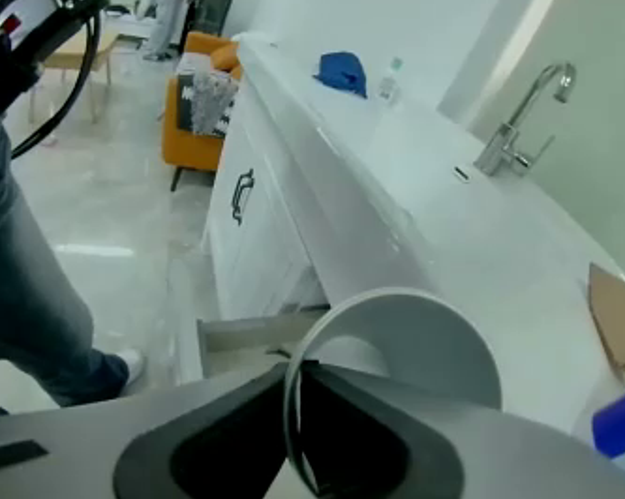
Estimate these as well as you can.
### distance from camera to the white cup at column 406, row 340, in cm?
13.3

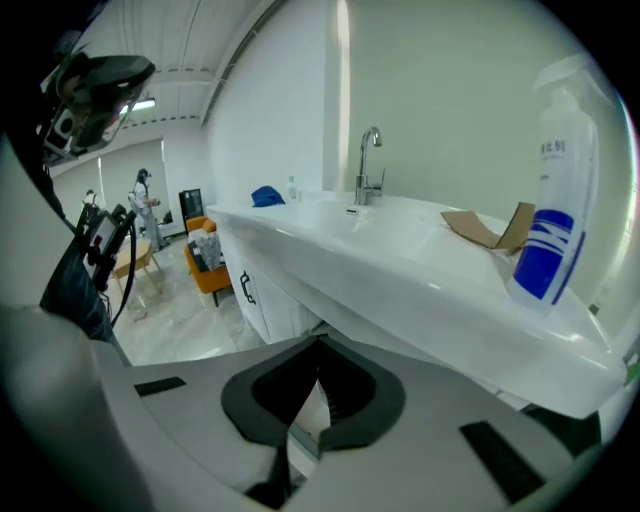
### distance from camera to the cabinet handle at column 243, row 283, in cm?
48.1

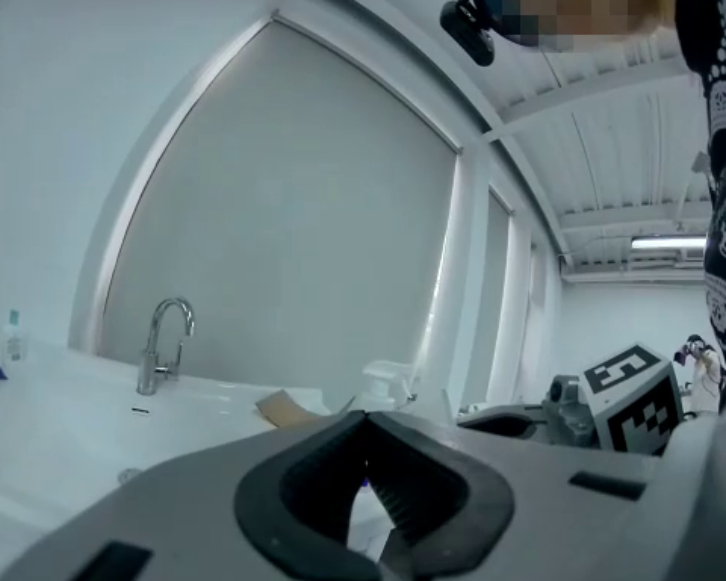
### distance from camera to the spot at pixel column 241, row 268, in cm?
77.9

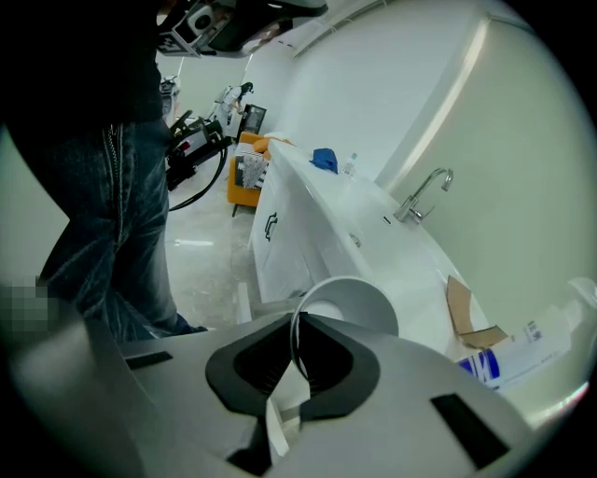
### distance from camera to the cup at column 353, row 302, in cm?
12.0

